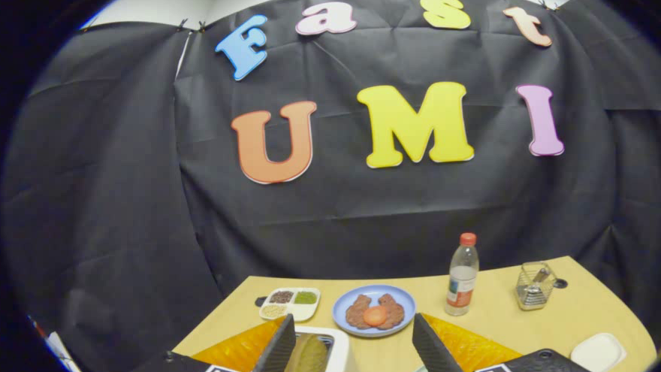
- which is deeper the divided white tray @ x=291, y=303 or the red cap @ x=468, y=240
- the divided white tray
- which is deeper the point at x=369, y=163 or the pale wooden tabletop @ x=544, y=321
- the point at x=369, y=163
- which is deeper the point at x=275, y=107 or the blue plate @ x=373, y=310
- the point at x=275, y=107
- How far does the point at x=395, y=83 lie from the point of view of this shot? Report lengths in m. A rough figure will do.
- 0.73 m
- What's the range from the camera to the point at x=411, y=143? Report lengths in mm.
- 760 mm
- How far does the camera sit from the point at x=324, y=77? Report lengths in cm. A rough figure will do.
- 79 cm
